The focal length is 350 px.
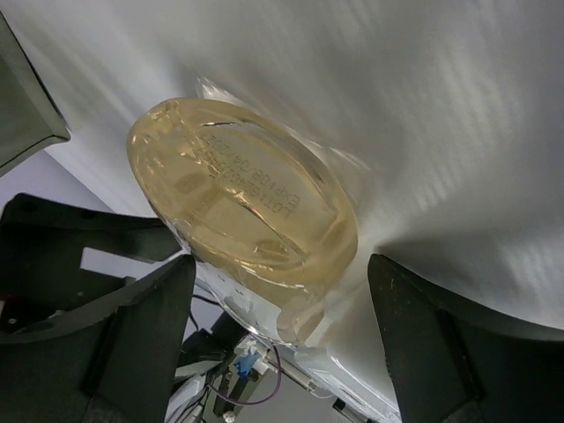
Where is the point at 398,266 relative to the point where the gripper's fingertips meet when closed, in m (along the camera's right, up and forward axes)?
(0.042, 0.001, -0.028)

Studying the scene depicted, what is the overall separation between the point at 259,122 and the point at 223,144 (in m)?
0.013

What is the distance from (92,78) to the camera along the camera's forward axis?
198mm

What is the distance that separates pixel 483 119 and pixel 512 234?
3.8 cm

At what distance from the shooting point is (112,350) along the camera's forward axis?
0.252ft

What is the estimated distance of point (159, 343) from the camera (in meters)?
0.104

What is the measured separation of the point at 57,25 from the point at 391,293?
199 millimetres

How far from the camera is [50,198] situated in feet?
2.450

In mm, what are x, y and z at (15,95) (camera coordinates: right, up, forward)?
(-217, 96, 274)

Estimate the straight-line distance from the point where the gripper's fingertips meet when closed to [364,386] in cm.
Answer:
6.7

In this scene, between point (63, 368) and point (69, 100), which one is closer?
point (63, 368)

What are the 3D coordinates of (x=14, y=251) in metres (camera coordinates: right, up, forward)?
(-0.161, -0.022, 0.203)

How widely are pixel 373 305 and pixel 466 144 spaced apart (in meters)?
0.080

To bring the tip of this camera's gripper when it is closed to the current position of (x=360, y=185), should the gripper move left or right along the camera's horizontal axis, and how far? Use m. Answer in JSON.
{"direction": "right", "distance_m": 0.027}

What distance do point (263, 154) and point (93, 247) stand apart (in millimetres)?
184

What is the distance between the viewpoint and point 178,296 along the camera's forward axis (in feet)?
0.399

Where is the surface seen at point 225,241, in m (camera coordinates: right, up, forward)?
(-0.018, -0.008, 0.103)

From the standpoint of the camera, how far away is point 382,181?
0.109 m

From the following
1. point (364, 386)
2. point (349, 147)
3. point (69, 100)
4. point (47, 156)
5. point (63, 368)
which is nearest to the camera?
point (63, 368)

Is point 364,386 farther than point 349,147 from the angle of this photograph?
Yes

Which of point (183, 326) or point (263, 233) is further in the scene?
point (183, 326)

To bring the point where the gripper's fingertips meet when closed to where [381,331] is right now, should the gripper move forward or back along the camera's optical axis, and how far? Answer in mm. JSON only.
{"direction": "back", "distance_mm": 23}

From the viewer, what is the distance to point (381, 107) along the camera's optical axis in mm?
86

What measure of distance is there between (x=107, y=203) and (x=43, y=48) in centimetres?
58.6

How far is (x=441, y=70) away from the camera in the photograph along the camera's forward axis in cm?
7.0

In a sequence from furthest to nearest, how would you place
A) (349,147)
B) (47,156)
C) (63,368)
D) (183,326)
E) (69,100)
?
(47,156) > (69,100) > (183,326) > (349,147) > (63,368)

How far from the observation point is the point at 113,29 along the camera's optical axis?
0.139 metres
